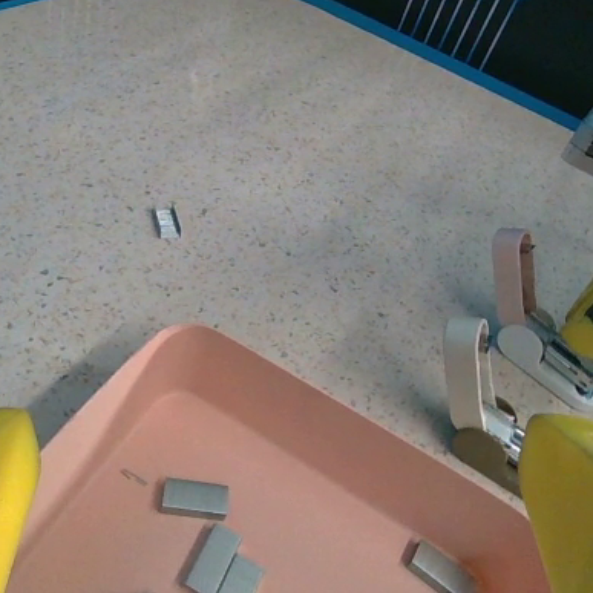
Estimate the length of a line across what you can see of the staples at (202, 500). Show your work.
True size ≈ 2.8 cm
Opposite edges: (161, 494), (228, 504)
Apparent size = √((228 - 161)² + (504 - 494)²) = 68 px
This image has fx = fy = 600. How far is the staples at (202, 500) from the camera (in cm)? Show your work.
Depth = focal length · true size / apparent size = 600 · 2.8 / 68 = 24.7 cm
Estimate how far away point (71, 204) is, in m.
0.361
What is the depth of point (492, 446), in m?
0.281
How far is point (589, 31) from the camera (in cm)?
62.3
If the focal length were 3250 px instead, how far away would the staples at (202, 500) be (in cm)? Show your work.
Depth = focal length · true size / apparent size = 3250 · 2.8 / 68 = 133.8 cm
